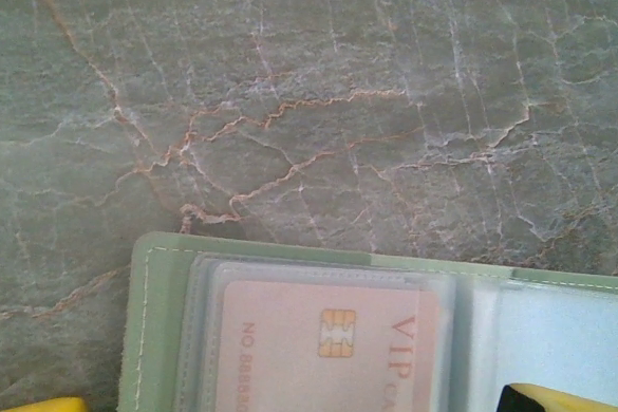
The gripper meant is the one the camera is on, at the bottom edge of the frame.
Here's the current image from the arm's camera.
How far should the fingers shift up or down, in the wrist frame, to be in line with the small sage-green soft card holder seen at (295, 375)? Answer: 7 mm up relative to the gripper axis.
Distance of the small sage-green soft card holder from the lens? Answer: 93 mm, roughly.
